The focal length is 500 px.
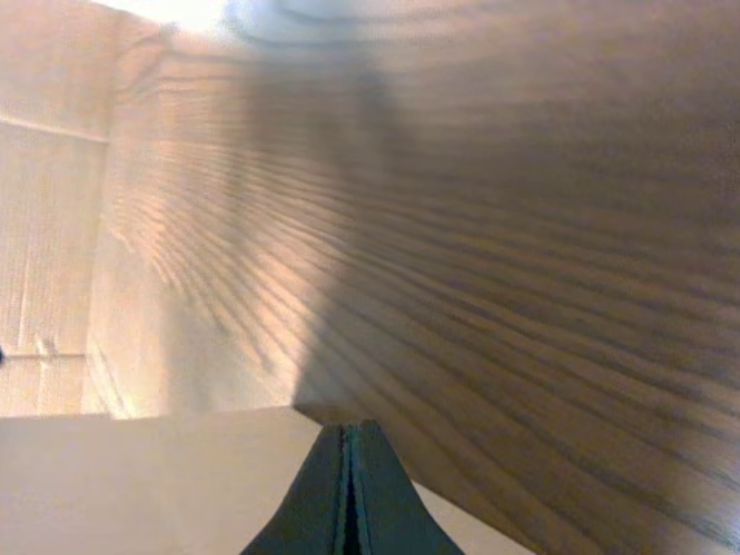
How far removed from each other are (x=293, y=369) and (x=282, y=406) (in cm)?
2.3

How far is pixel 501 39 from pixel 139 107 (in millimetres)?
595

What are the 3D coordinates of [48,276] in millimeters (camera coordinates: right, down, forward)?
(-535, -1, 807)

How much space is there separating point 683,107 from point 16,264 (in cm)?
92.3

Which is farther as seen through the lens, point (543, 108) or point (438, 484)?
point (438, 484)

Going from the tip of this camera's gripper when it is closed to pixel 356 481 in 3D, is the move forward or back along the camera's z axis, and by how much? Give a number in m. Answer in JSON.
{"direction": "back", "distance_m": 0.024}

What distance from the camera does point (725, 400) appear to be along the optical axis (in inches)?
4.92

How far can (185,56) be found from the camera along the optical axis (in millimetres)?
491

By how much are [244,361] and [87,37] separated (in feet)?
2.331

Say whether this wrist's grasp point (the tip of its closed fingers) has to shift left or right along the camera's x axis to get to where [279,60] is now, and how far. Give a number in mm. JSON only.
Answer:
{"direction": "left", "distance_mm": 56}

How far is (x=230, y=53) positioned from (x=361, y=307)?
0.267m

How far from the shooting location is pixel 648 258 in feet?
0.462

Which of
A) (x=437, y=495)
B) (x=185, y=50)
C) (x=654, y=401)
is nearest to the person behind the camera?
(x=654, y=401)

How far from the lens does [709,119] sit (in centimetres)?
13.0

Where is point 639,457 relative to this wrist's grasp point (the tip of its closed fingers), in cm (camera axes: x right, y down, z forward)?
(7.8, 1.5, 4.6)

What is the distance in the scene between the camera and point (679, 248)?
13.5 cm

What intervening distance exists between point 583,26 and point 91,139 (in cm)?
84.2

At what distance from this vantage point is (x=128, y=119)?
0.693m

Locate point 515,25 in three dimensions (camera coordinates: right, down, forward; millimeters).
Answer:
(52, -90, 179)

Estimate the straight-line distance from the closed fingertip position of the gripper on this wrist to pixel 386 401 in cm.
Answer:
13.2

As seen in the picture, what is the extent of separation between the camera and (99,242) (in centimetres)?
82.2

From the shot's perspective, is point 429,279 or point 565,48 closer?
point 565,48

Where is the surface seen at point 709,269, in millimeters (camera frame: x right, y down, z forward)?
(86, -2, 129)

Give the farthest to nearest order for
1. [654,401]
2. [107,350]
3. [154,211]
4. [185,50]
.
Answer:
[107,350]
[154,211]
[185,50]
[654,401]

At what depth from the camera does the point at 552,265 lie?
16.4cm

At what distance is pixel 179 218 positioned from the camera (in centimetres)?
47.9

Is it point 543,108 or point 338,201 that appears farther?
point 338,201
